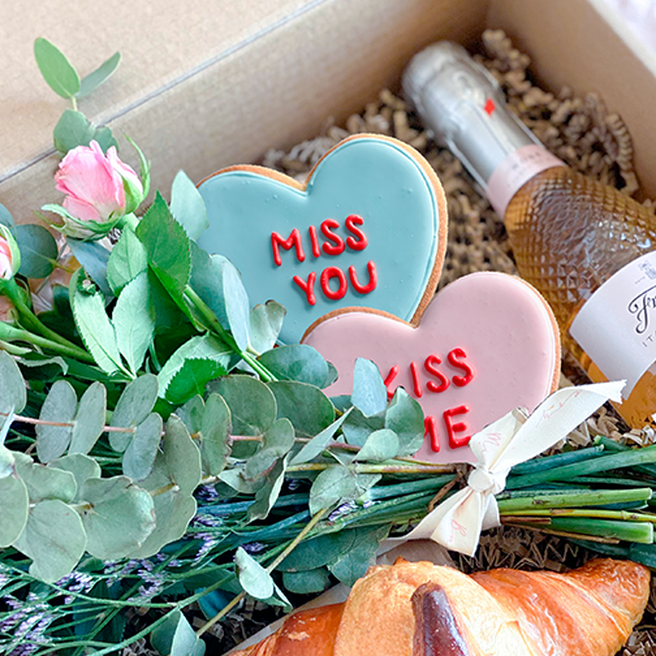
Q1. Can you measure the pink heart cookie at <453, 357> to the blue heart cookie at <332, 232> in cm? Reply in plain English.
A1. It's about 6 cm.

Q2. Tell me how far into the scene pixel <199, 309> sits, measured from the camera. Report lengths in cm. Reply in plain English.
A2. It's roughly 41 cm from the lens.

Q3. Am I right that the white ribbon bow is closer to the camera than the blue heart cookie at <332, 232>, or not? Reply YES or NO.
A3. YES.

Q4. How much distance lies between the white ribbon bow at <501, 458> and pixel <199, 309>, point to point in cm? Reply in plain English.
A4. That's roughly 10 cm.

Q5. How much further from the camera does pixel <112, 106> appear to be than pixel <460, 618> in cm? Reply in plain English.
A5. Pixel <112, 106> sits 8 cm further back.

